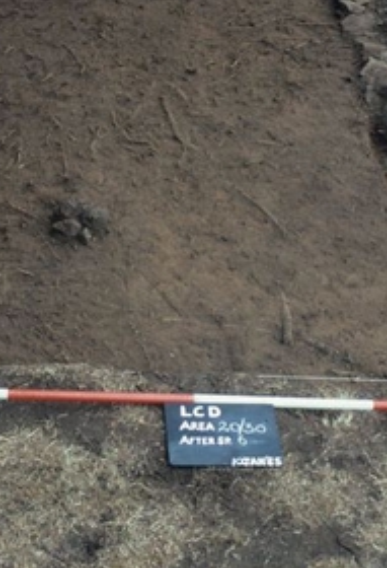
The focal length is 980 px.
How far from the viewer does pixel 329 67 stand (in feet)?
19.0

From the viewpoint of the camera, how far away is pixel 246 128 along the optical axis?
17.8 feet

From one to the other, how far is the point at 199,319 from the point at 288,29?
2562mm

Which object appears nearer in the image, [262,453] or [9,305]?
[262,453]

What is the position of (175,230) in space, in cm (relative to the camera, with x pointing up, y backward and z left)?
(27, -483, 9)

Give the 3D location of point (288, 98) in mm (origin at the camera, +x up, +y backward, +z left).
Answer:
(1073, -5627, -551)

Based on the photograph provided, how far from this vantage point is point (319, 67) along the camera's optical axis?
19.1 feet

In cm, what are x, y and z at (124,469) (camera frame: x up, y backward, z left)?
(-64, -341, 24)

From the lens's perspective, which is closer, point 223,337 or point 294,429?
point 294,429

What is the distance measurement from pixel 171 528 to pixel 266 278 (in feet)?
5.31

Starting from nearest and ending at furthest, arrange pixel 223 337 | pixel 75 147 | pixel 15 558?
pixel 15 558 → pixel 223 337 → pixel 75 147

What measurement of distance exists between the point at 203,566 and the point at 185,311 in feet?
4.83

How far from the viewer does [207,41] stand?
19.8 feet

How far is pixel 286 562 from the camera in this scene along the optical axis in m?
3.14

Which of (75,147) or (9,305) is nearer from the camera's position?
(9,305)

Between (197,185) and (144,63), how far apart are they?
3.85 feet

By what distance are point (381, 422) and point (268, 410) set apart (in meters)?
0.42

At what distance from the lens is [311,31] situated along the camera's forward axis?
6086 mm

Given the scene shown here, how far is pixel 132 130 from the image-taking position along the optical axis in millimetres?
5419

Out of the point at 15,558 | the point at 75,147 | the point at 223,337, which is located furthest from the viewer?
the point at 75,147

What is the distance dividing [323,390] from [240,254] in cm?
112

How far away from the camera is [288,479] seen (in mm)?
3400

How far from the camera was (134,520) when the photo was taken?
325 centimetres
